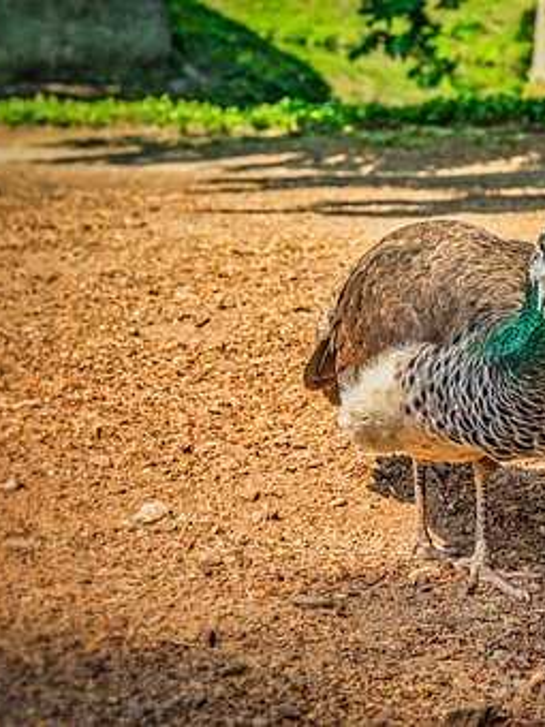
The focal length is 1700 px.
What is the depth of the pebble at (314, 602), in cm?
504.3
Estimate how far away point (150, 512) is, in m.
5.758
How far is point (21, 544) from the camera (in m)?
5.418
